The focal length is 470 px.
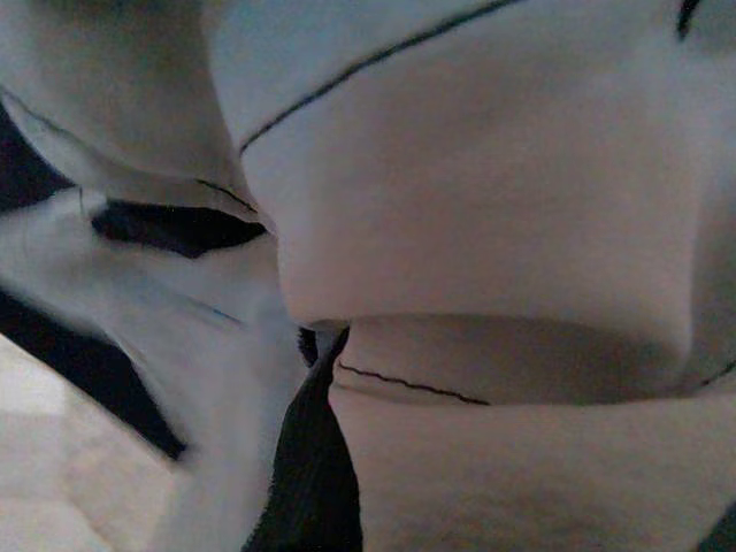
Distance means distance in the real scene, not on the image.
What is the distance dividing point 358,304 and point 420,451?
0.74 inches

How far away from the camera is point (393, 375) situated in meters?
0.058

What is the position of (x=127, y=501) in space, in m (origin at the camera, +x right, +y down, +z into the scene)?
(-0.331, 0.320, 0.637)

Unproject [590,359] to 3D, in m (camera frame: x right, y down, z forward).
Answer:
(0.027, 0.011, 0.056)

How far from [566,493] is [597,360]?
0.016 meters

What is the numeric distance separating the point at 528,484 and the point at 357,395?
0.072 ft

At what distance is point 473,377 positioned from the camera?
57 mm

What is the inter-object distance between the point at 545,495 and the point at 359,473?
0.069ft

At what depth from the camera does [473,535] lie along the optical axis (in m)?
0.051

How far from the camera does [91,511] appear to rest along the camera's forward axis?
0.624 m

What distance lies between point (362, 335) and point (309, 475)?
1.8cm

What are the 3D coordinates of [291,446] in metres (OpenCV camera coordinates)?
(-0.009, 0.022, 0.057)

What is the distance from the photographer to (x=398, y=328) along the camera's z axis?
5.8 centimetres

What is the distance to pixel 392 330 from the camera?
58mm

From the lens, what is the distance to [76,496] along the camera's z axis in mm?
635

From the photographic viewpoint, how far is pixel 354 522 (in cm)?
5.3

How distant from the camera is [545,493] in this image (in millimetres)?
51
